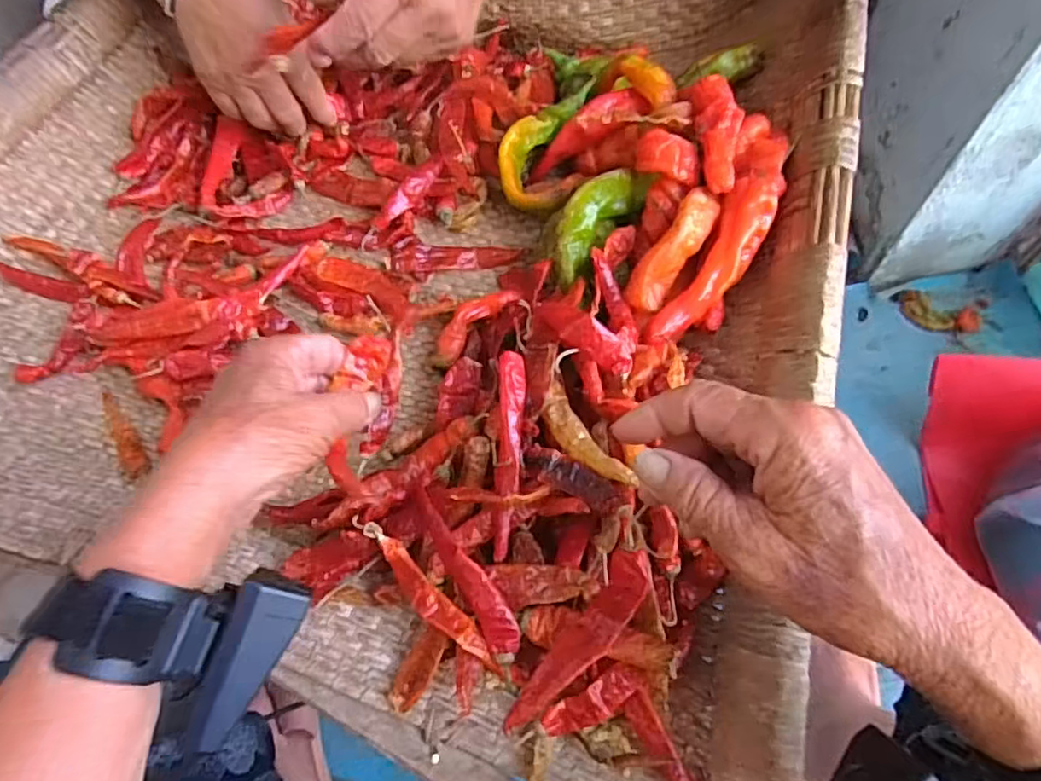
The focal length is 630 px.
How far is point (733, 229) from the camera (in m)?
0.365
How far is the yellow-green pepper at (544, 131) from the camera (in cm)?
46.9
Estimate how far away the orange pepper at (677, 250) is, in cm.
37.8
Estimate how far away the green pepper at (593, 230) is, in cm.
41.2
